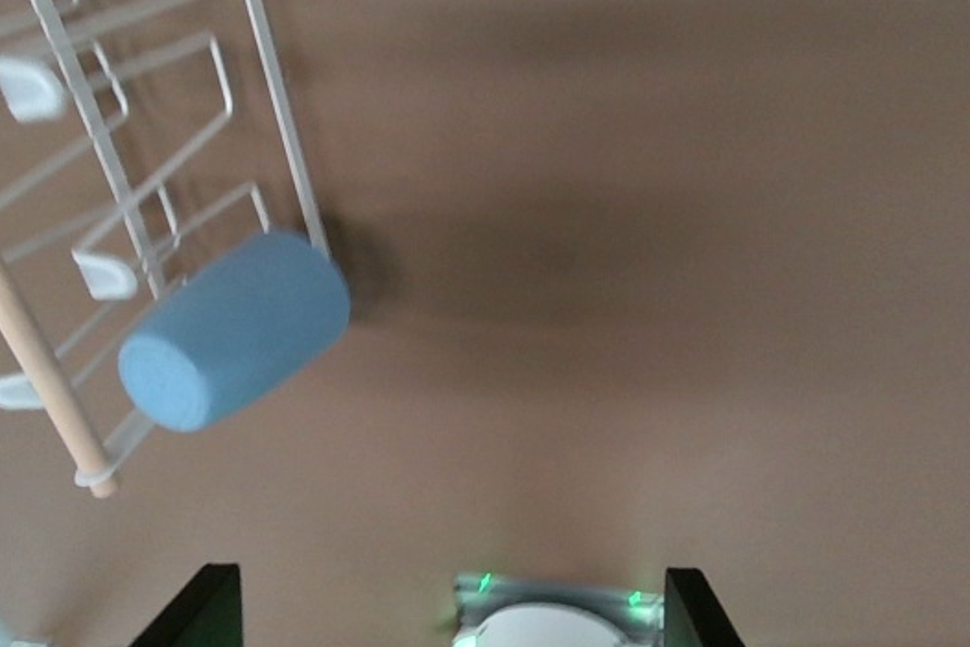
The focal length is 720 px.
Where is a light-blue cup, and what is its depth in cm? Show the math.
Pixel: (264, 308)
Edge pixels: (136, 406), (329, 260)
Size in the image = sqrt((329 - 136)^2 + (406 - 260)^2) = 242 px
True size ≈ 12.8 cm
Depth = focal length * true size / size in the image = 720 * 12.8 / 242 = 38.1 cm
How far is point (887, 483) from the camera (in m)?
0.48
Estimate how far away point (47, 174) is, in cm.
44.4
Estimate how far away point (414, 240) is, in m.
0.44
